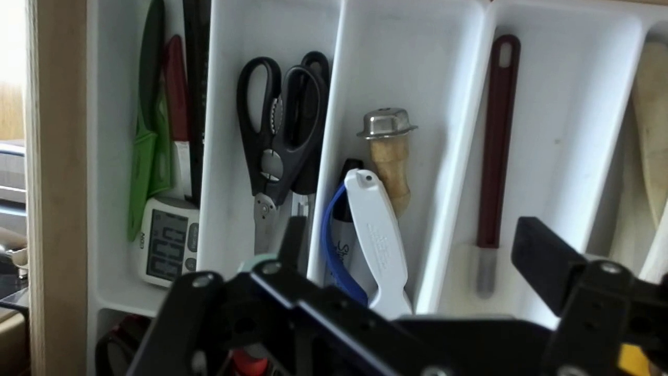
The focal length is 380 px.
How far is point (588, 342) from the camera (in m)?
0.078
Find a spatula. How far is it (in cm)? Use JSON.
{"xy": [494, 172], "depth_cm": 30.2}
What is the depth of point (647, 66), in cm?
25.6
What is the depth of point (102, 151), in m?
0.312
